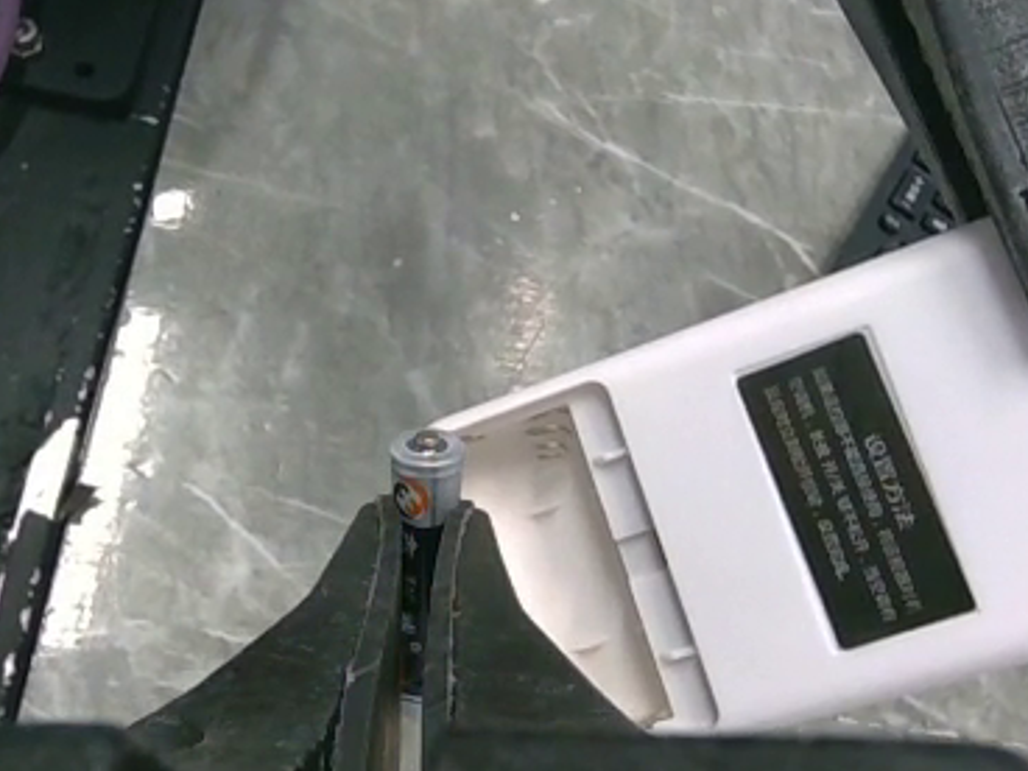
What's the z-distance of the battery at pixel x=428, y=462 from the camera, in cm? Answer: Around 14.6 centimeters
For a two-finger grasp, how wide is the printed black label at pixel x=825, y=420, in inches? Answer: Around 0.6 inches
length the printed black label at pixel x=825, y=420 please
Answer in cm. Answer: Around 3.6 centimeters
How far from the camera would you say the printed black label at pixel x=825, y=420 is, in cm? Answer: Around 14.0 centimeters
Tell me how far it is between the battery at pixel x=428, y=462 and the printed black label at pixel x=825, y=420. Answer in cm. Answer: Around 5.1 centimeters
